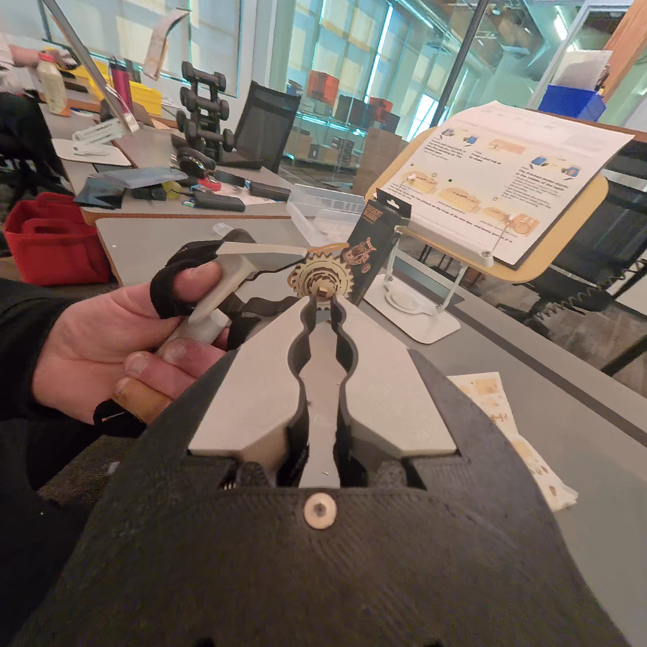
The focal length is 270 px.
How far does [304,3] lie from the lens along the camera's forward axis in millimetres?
4135

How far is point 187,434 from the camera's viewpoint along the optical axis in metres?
0.07

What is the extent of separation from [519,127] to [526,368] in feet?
1.49

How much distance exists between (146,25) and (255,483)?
5.68m

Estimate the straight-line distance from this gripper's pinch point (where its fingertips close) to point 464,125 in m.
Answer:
0.62

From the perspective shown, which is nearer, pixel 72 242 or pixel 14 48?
pixel 72 242

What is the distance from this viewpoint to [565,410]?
455 mm

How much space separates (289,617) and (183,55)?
5.75 metres

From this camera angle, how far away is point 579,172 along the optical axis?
0.43 metres

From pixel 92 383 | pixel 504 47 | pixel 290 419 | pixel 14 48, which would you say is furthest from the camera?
pixel 504 47

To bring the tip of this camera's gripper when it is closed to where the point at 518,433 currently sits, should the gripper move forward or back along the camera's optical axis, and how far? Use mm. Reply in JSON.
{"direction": "forward", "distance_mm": 236}

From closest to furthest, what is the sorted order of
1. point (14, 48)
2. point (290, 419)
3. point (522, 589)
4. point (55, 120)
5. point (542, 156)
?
point (522, 589) < point (290, 419) < point (542, 156) < point (55, 120) < point (14, 48)

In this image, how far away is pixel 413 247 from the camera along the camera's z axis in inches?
125.10

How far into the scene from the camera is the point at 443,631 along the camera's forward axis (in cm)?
3.7

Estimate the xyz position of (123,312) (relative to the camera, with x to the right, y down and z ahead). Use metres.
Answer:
(-0.126, -0.007, 0.171)

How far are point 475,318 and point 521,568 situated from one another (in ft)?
2.25

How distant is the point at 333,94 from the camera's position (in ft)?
15.81

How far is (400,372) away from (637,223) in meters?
2.51

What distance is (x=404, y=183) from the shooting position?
534mm

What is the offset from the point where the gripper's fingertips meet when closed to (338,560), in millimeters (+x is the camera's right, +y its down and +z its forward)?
(2, 53, -109)

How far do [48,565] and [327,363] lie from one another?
0.32m

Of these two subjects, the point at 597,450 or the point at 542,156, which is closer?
the point at 597,450

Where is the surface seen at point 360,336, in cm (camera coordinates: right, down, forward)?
(1.4, 0.5, 10.1)

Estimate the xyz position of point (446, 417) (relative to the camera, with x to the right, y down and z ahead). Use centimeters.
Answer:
(3.2, 2.5, 7.2)

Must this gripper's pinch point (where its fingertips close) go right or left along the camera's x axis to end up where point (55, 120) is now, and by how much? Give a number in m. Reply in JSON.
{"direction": "left", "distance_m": 1.031}

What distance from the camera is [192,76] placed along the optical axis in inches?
39.39
